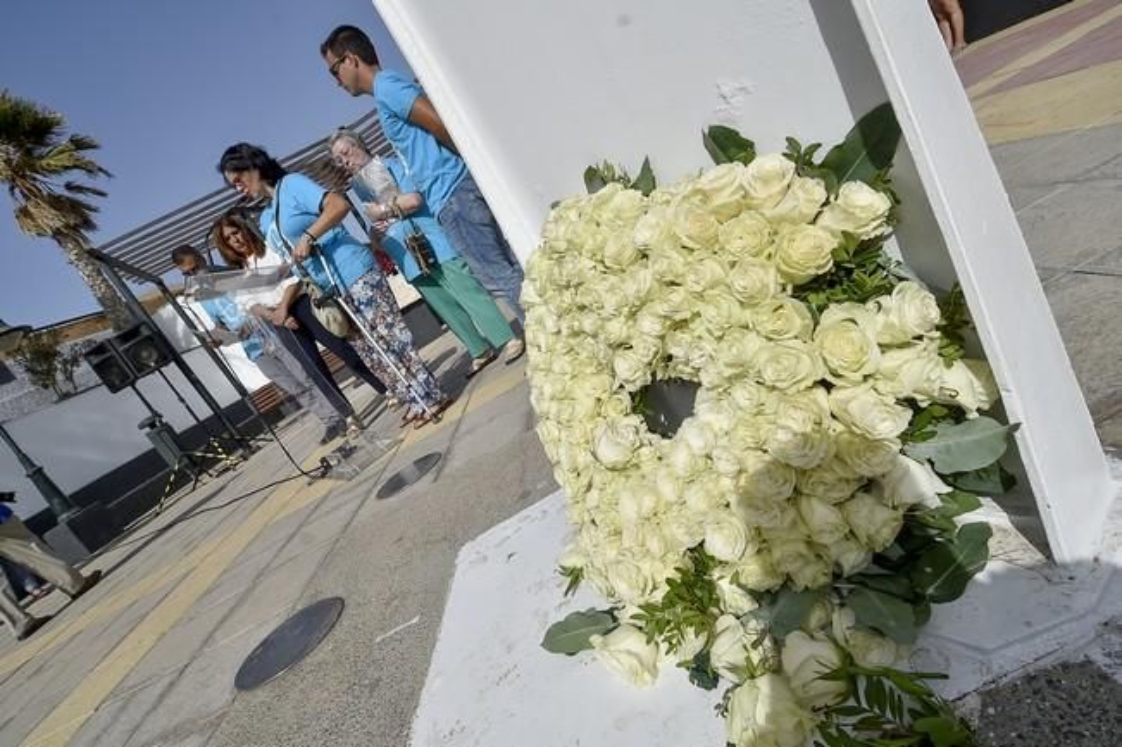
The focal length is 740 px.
[INFO] the man in blue shirt seen at x=430, y=164 vs the round manhole cover seen at x=288, y=644 nearer: round manhole cover
[INFO] the man's blue t-shirt seen at x=416, y=140 vs the woman with dark hair seen at x=333, y=257 nearer: man's blue t-shirt
[INFO] the point at x=819, y=112 depth estimate (cm): 137
[INFO] the point at x=755, y=428 depth (cm): 138
[INFO] the point at x=991, y=297 range from camera (cm): 130
[INFO] the point at x=914, y=121 depth from viewpoint (cm): 126
